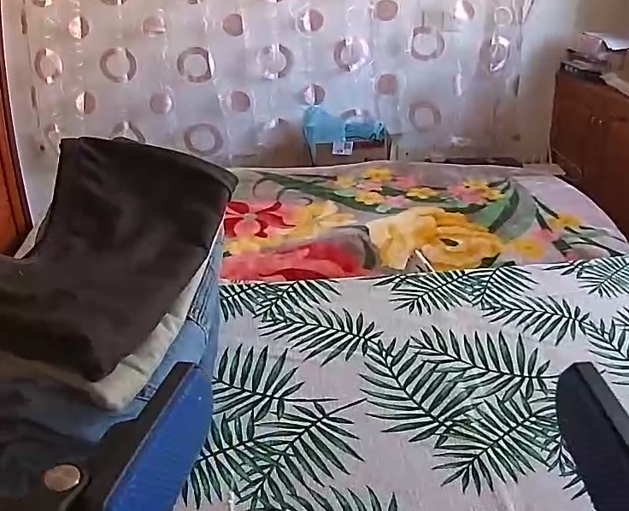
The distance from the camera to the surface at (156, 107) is 2.0 m.
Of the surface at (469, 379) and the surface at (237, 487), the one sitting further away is the surface at (469, 379).
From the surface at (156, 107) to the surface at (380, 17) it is 1.0 m.
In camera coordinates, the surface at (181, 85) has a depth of 2.0 m.
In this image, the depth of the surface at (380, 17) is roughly 1.9 m.
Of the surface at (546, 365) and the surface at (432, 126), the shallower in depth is the surface at (546, 365).
